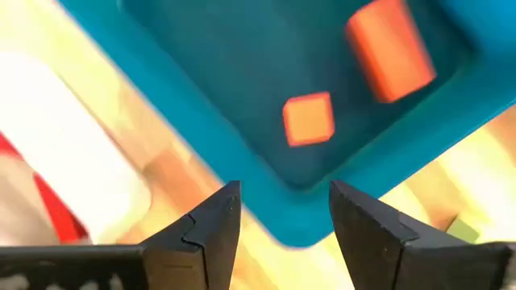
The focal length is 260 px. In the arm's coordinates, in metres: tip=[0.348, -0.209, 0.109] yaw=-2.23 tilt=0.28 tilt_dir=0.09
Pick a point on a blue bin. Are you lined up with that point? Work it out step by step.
Blue bin: pixel (201, 55)
Going straight down, the gripper lands at: (300, 147)
Gap right in the picture ~ -0.082 m
Gap up in the picture ~ 0.076 m
Picture right, in the arm's axes = (cos(yaw), sin(yaw)) = (cos(-2.23), sin(-2.23)) = (-0.612, -0.790)
Picture up, in the arm's axes = (-sin(yaw), cos(yaw)) = (0.790, -0.612)
Move = gap right * picture right + gap up * picture up = -0.082 * (-0.612, -0.790) + 0.076 * (0.790, -0.612) = (0.110, 0.018) m
Goal = tip + move = (0.348, -0.209) + (0.110, 0.018) = (0.458, -0.191) m
Distance to move = sqrt(0.110**2 + 0.018**2) = 0.111 m
Lined up (within 0.02 m)? 0.111 >= 0.02, so no
